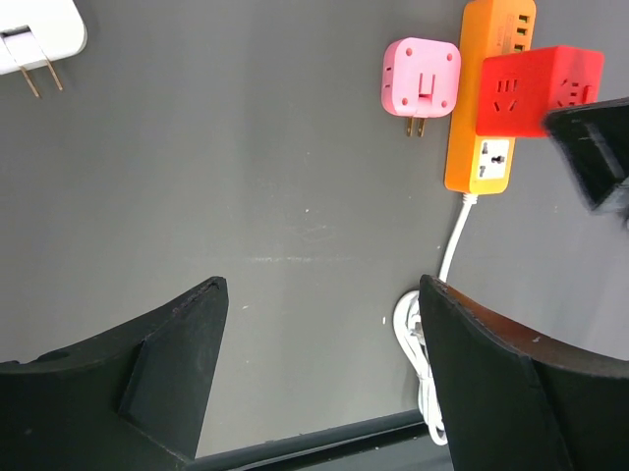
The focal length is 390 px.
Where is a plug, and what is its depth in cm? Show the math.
Location: (529, 83)
Edge pixels: (540, 49), (540, 136)
Size in the image = 136 − 49 = 87 px
Real size ≈ 5.8 cm
Depth = focal length × real size ÷ size in the image = 390 × 5.8 ÷ 87 = 26.0 cm
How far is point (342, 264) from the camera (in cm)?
33.8
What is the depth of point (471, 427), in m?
0.10
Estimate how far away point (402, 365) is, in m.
0.41
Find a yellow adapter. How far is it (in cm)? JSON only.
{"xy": [496, 28], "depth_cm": 29.9}
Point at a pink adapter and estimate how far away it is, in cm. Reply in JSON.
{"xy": [423, 68], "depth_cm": 29.8}
